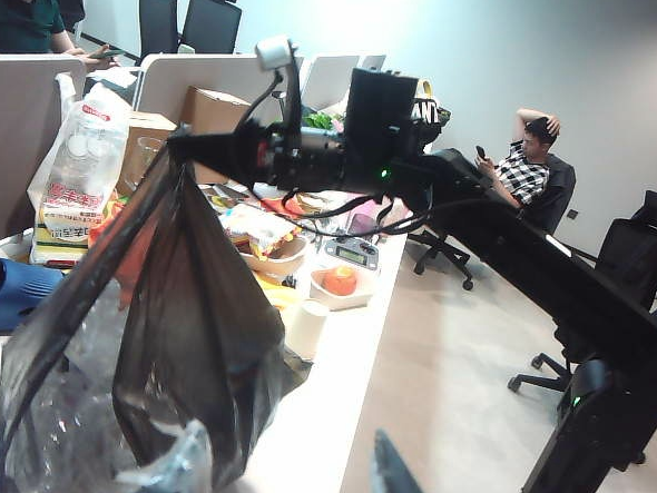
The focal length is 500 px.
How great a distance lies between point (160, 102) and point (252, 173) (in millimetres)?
872

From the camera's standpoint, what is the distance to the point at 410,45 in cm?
448.1

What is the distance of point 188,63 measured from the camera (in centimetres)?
126.2

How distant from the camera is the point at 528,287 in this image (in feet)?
1.433

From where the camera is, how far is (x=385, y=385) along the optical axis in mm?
2191

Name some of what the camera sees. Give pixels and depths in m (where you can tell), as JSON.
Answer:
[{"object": "black garbage bag", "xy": [196, 334]}, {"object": "paper cup", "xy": [307, 328], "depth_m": 0.922}, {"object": "seated person", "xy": [529, 167], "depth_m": 3.374}]

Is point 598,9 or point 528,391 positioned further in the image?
point 598,9

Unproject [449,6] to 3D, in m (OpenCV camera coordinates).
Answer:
(1.037, -2.064, 4.337)

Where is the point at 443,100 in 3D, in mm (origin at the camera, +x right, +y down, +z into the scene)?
(1039, -1316, 4546)

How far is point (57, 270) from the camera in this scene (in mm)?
804

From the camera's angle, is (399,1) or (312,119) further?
(399,1)

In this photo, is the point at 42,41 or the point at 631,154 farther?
the point at 631,154

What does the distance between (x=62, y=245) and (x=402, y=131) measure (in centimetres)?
67.3

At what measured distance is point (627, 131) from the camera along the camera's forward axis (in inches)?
169.32

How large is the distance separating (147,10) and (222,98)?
2489mm

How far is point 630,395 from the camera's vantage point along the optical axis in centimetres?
40.4

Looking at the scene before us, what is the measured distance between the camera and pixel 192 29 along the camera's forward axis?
4.419m

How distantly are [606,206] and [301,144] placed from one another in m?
4.797
